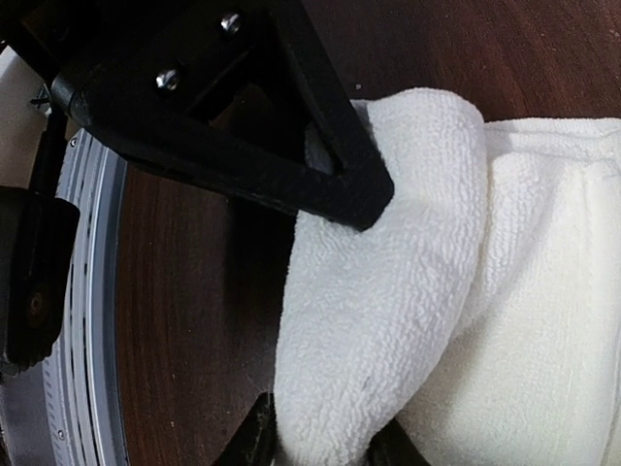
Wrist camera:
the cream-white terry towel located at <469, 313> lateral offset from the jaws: 4 cm right
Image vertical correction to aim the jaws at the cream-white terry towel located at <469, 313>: up
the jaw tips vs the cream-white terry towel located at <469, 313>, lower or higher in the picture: lower
